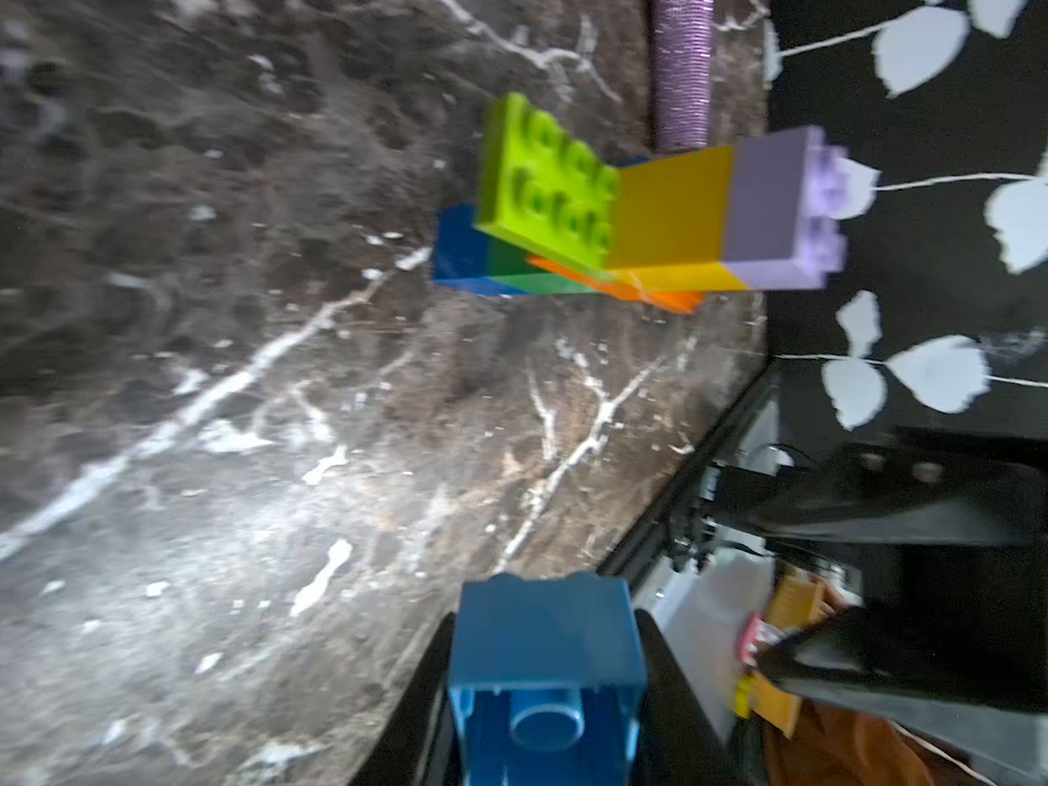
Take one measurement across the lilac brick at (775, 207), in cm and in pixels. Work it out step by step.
Real span ≈ 2.9 cm
Opposite edges: (728, 206), (838, 209)
Span in the image = √((838 − 728)² + (209 − 206)²) = 110 px
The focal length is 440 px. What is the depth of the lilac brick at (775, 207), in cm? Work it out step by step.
Distance from the camera = focal length × real span / span in the image = 440 × 2.9 / 110 = 11.6 cm
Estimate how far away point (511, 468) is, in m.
0.267
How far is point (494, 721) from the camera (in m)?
0.081
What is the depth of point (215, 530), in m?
0.154
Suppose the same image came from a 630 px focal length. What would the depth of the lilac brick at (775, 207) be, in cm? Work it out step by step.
Distance from the camera = focal length × real span / span in the image = 630 × 2.9 / 110 = 16.6 cm
